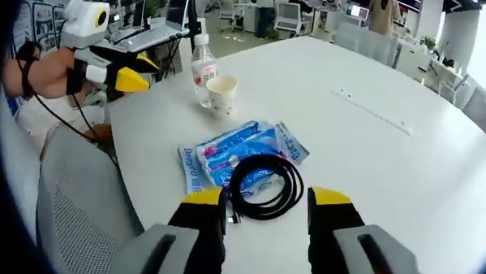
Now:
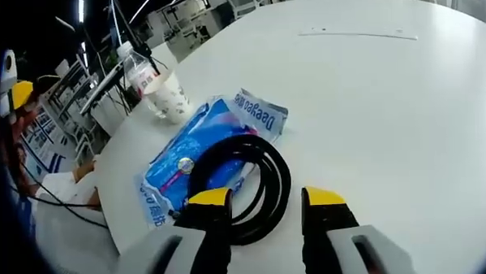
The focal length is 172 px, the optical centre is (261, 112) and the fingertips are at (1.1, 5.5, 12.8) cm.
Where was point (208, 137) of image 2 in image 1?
[254, 148]
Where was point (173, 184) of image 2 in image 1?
[221, 169]
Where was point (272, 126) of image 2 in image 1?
[296, 158]
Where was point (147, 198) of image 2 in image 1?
[191, 171]
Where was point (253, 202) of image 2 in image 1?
[275, 198]
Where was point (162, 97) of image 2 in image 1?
[222, 100]
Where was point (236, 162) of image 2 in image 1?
[268, 171]
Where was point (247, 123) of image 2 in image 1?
[282, 150]
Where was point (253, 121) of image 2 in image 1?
[285, 150]
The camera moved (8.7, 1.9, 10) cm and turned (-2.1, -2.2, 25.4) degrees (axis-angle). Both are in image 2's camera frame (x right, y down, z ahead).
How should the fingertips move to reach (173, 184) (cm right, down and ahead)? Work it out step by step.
Same point in image 1: (221, 169)
Lens distortion: too large to triangulate
Depth by eye ≈ 15.8 cm
Right of the camera ≈ -9.6 cm
Down from the camera ≈ 7.9 cm
From the fingertips = (right, down, depth) - fingertips = (-9.6, 7.9, 15.8) - (1.1, 5.5, 12.8) = (-10.7, 2.4, 3.0) cm
Between the fingers? no
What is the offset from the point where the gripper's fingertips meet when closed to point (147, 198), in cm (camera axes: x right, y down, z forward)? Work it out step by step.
Same point in image 1: (191, 171)
Lens distortion: too large to triangulate
Depth by eye ≈ 15.8 cm
Right of the camera ≈ -14.2 cm
Down from the camera ≈ 10.7 cm
From the fingertips = (right, down, depth) - fingertips = (-14.2, 10.7, 15.8) - (1.1, 5.5, 12.8) = (-15.3, 5.2, 3.0) cm
Between the fingers? no
